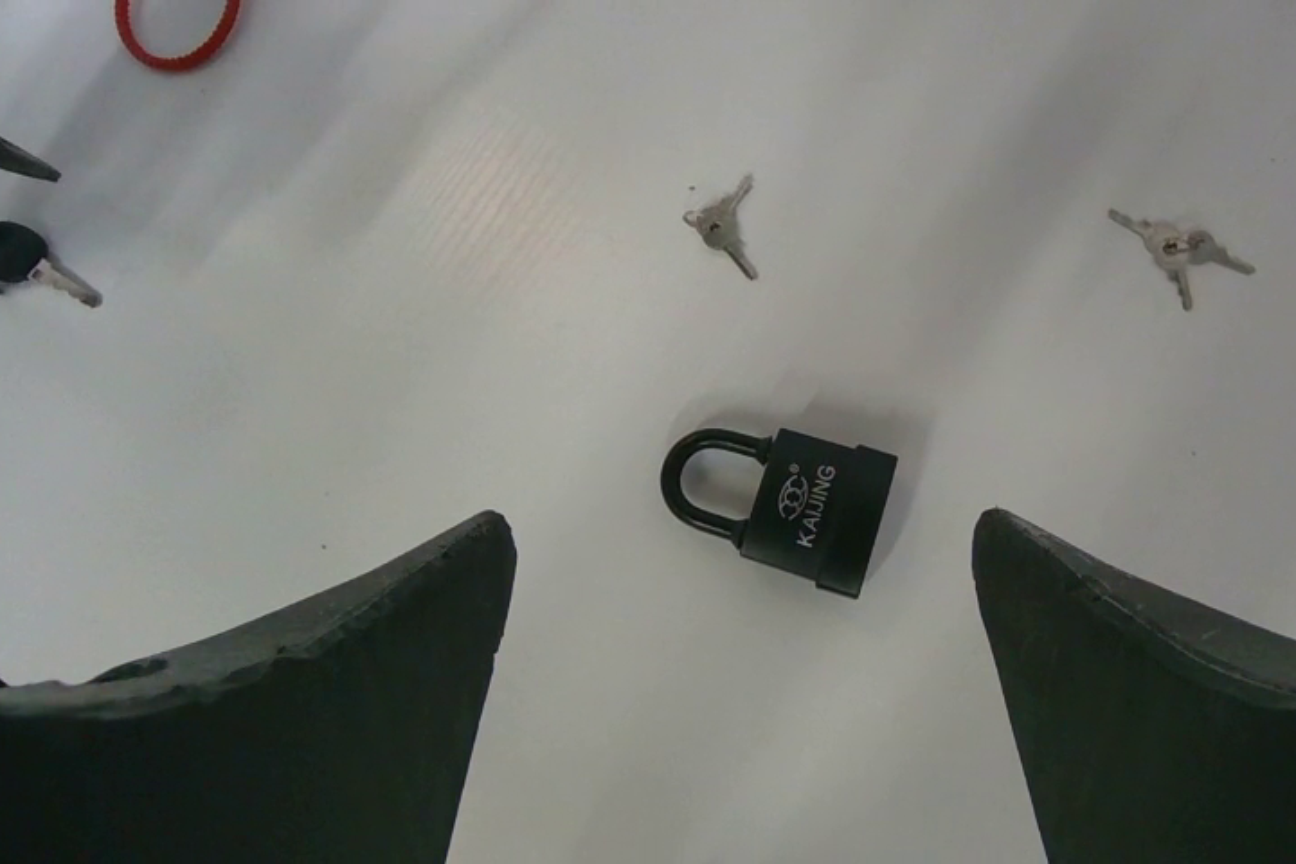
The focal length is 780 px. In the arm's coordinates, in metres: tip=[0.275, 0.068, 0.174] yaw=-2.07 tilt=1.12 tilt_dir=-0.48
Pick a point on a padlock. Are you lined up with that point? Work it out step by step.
Padlock: at (807, 531)
Spot straight below the gripper: (762, 575)
Error right in the picture ≈ 0.018 m
Error up in the picture ≈ 0.015 m
Picture right, in the arm's axes = (cos(yaw), sin(yaw)) = (cos(-2.07), sin(-2.07)) = (-0.479, -0.878)
Picture up, in the arm's axes = (-sin(yaw), cos(yaw)) = (0.878, -0.479)
Move = error right × picture right + error up × picture up = 0.018 × (-0.479, -0.878) + 0.015 × (0.878, -0.479) = (0.005, -0.023) m
Goal = tip + move = (0.275, 0.068) + (0.005, -0.023) = (0.280, 0.045) m
Length of the move = √(0.005² + (-0.023)²) = 0.024 m
Lined up (within 0.02 m)? 0.024 ≥ 0.02, so no
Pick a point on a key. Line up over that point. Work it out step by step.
Key: at (13, 256)
Spot straight below the gripper: (762, 575)
Error right in the picture ≈ -0.342 m
Error up in the picture ≈ 0.144 m
Picture right, in the arm's axes = (cos(yaw), sin(yaw)) = (cos(-2.07), sin(-2.07)) = (-0.479, -0.878)
Picture up, in the arm's axes = (-sin(yaw), cos(yaw)) = (0.878, -0.479)
Move = error right × picture right + error up × picture up = -0.342 × (-0.479, -0.878) + 0.144 × (0.878, -0.479) = (0.290, 0.231) m
Goal = tip + move = (0.275, 0.068) + (0.290, 0.231) = (0.565, 0.299) m
Length of the move = √(0.290² + 0.231²) = 0.371 m
Lined up before moving (within 0.02 m)? 0.371 ≥ 0.02, so no
